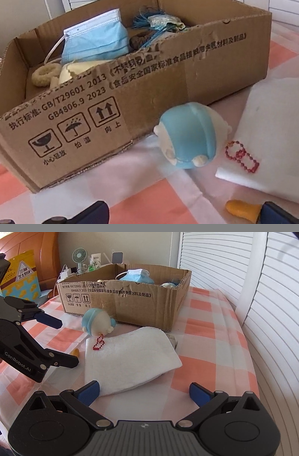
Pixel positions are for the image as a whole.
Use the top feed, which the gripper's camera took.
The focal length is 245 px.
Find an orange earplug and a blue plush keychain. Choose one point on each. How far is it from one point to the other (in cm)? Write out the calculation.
Orange earplug: pixel (241, 210), depth ≈ 14.8 cm
Blue plush keychain: pixel (192, 139), depth ≈ 15.4 cm
Offset across the image ≈ 5.5 cm
Depth offset = 15.4 - 14.8 = 0.6 cm
Total distance = sqrt(offset across the image^2 + depth offset^2) = sqrt(5.5^2 + 0.6^2) = 5.5 cm
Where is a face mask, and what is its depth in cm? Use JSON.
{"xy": [96, 41], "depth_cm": 26.0}
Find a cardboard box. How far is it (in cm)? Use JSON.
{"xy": [128, 110], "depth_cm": 17.5}
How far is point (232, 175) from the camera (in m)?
0.167
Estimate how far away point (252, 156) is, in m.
0.177
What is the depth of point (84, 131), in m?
0.166
